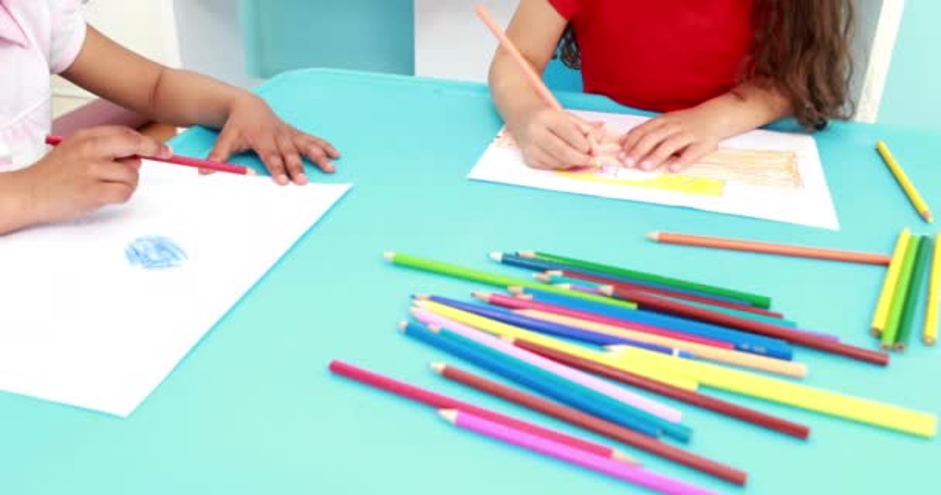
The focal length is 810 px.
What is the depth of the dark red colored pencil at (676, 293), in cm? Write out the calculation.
Edges: (544, 272), (782, 314)
Actual size across the line of sight ≈ 15.2 cm
Size in the image = √((782 - 544)² + (314 - 272)²) = 242 px
Distance from the camera = focal length · actual size / size in the image = 810 · 15.2 / 242 = 50.9 cm
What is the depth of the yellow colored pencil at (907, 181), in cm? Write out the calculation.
Edges: (877, 141), (931, 223)
Actual size across the line of sight ≈ 8.4 cm
Size in the image = √((931 - 877)² + (223 - 141)²) = 98 px
Distance from the camera = focal length · actual size / size in the image = 810 · 8.4 / 98 = 69.4 cm
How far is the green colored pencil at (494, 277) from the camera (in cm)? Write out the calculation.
Edges: (383, 255), (629, 307)
Actual size across the line of sight ≈ 16.3 cm
Size in the image = √((629 - 383)² + (307 - 255)²) = 251 px
Distance from the camera = focal length · actual size / size in the image = 810 · 16.3 / 251 = 52.6 cm
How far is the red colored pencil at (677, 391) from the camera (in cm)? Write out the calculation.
Edges: (513, 340), (810, 434)
Actual size across the line of sight ≈ 16.4 cm
Size in the image = √((810 - 513)² + (434 - 340)²) = 312 px
Distance from the camera = focal length · actual size / size in the image = 810 · 16.4 / 312 = 42.6 cm
